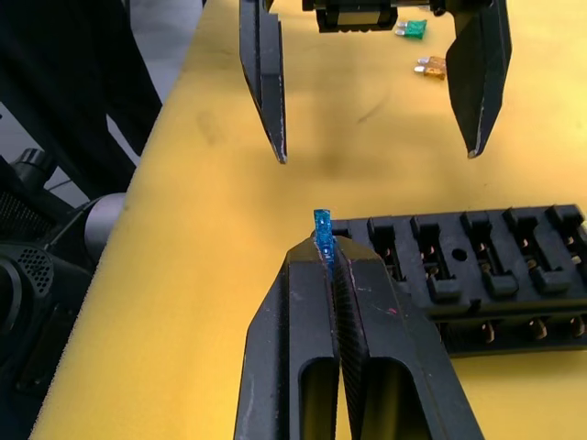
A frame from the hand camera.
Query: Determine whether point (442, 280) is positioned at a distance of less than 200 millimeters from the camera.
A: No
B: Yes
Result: B
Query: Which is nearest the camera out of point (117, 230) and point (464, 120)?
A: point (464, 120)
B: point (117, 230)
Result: A
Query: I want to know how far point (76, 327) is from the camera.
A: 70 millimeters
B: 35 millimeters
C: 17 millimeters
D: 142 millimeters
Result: D
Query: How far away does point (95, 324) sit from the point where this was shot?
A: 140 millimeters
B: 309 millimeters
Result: A
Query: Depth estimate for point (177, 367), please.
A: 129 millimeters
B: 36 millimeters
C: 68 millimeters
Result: A
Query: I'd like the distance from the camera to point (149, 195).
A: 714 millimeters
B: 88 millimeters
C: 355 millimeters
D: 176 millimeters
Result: D
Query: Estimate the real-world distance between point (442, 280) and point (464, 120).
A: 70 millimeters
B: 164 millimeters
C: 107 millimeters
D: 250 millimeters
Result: A
